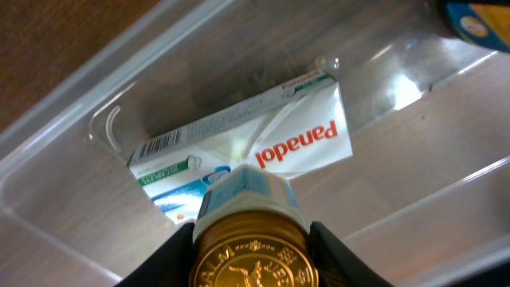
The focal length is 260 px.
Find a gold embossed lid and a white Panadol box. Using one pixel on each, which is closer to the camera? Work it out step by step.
Gold embossed lid: pixel (252, 244), depth: about 7.4 cm
White Panadol box: pixel (279, 132), depth: about 14.0 cm
Depths: 7.4 < 14.0
Closer: gold embossed lid
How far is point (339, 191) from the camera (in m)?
0.210
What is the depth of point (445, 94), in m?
0.175
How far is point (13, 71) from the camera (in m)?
0.142
